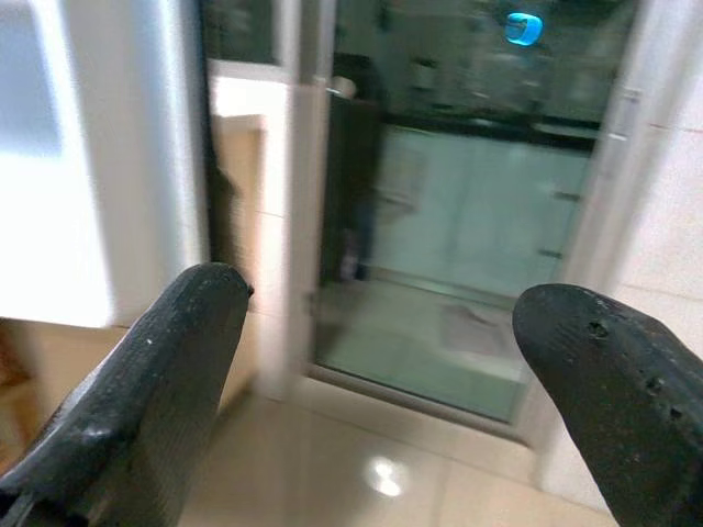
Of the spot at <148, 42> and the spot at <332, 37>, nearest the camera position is the spot at <148, 42>.
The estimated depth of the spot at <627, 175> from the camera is eighty-three centimetres.
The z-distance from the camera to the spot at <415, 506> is ninety-eight centimetres.
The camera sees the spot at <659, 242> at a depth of eighty-two centimetres.
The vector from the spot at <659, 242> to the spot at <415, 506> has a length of seventy-four centimetres.
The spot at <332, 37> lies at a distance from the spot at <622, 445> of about one hundred nineteen centimetres.
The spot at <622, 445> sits seven centimetres from the camera.
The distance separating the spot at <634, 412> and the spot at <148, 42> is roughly thirty-seven centimetres.
